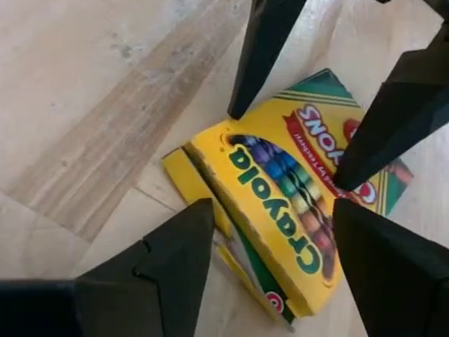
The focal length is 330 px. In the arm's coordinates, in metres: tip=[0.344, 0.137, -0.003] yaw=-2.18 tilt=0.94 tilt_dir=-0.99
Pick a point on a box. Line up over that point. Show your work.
Box: pixel (258, 160)
Going straight down, the gripper lands at: (269, 212)
Gap right in the picture ≈ -0.004 m
Gap up in the picture ≈ 0.018 m
Picture right, in the arm's axes = (cos(yaw), sin(yaw)) = (cos(-2.18), sin(-2.18)) = (-0.572, -0.820)
Picture up, in the arm's axes = (-sin(yaw), cos(yaw)) = (0.820, -0.572)
Move = gap right × picture right + gap up × picture up = -0.004 × (-0.572, -0.820) + 0.018 × (0.820, -0.572) = (0.017, -0.007) m
New position = tip + move = (0.344, 0.137) + (0.017, -0.007) = (0.361, 0.130) m
Distance to move = √(0.017² + (-0.007)²) = 0.018 m
Lined up to begin with (within 0.02 m)? 0.018 < 0.02, so yes
